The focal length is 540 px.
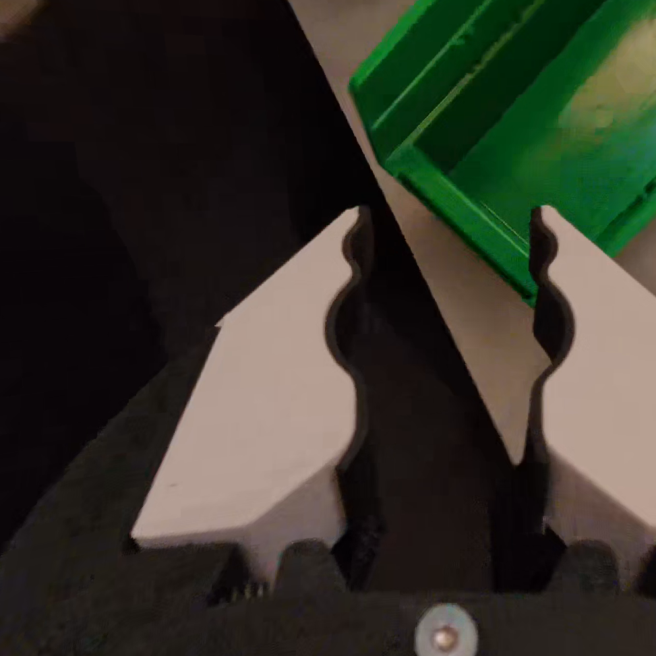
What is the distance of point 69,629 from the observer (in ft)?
0.213

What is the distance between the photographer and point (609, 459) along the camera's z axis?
6.6cm

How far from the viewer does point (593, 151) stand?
0.231 m

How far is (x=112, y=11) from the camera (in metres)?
0.358

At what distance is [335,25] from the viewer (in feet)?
0.953
